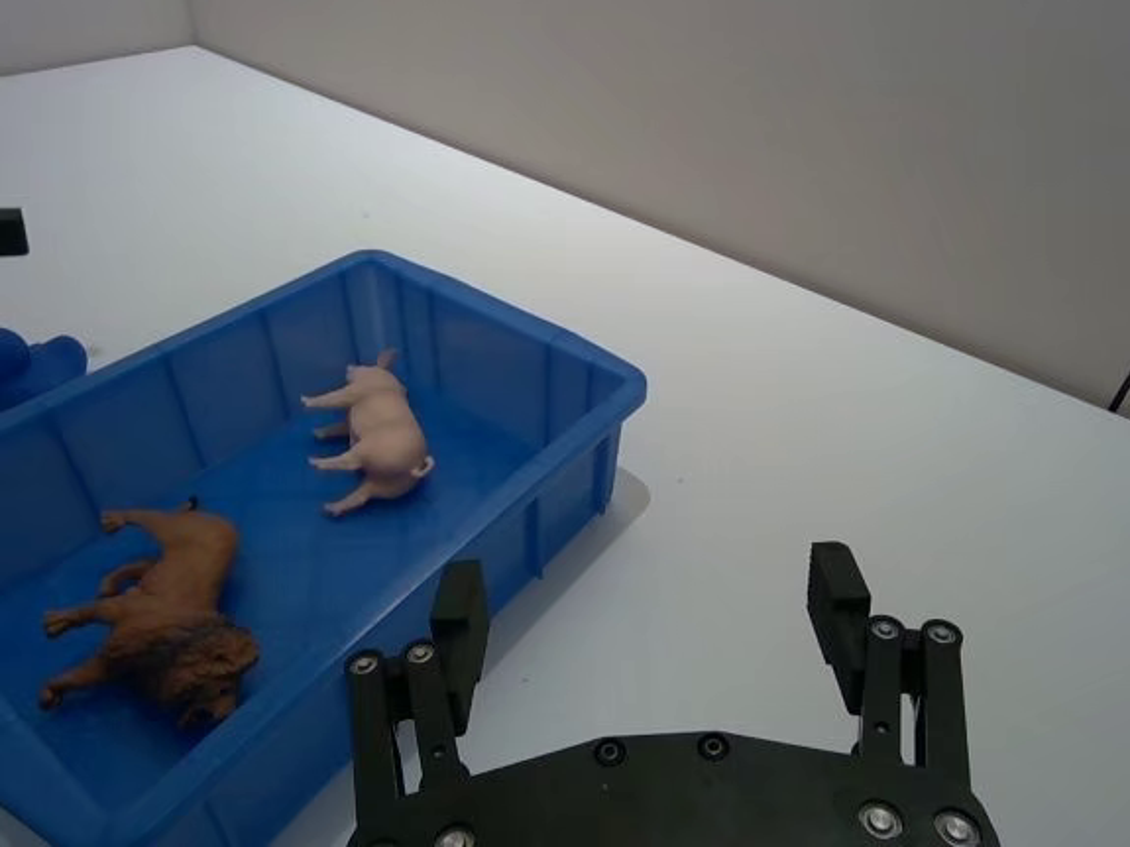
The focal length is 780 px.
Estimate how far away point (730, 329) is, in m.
0.49
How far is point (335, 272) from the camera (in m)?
0.38
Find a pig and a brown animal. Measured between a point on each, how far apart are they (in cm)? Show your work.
Pig: pixel (376, 423), depth ~ 35.5 cm
Brown animal: pixel (160, 614), depth ~ 26.7 cm
Offset in the image plane ~ 7.8 cm
Depth offset = 35.5 - 26.7 = 8.8 cm
Distance = sqrt(offset in the image plane**2 + depth offset**2) = sqrt(7.8**2 + 8.8**2) = 11.8 cm
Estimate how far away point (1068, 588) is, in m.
0.35
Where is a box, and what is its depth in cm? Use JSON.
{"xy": [513, 321], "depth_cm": 36.0}
